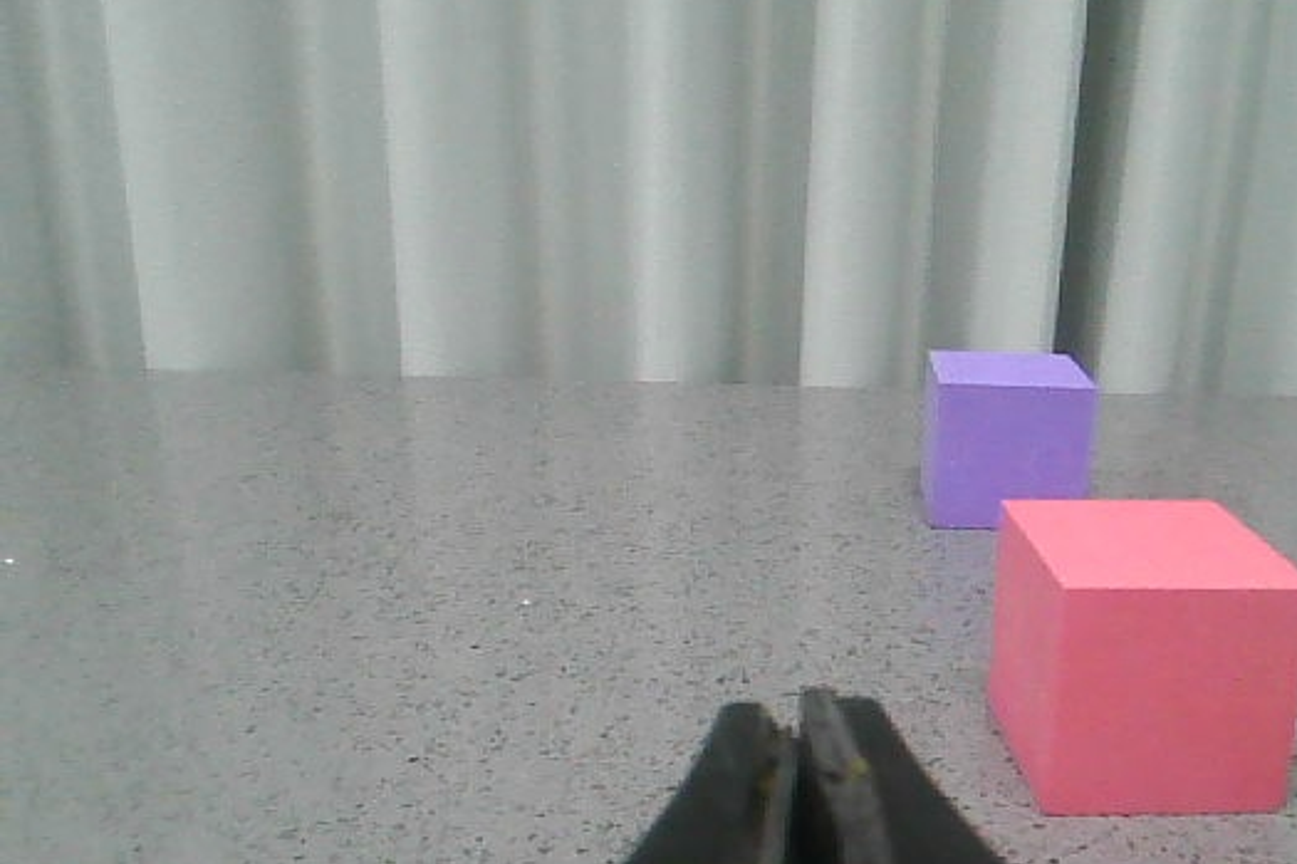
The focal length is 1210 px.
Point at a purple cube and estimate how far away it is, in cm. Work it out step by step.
Location: (1008, 439)
Edges: (924, 438), (1093, 443)
Size in the image = √((1093 − 924)² + (443 − 438)²) = 169 px
Physical size ≈ 6.5 cm
Distance from the camera = focal length × physical size ÷ size in the image = 1210 × 6.5 ÷ 169 = 46.5 cm
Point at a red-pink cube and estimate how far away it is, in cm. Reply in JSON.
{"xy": [1149, 659], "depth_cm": 28.3}
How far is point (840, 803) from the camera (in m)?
0.093
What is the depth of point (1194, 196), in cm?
69.8
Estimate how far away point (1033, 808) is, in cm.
29.9
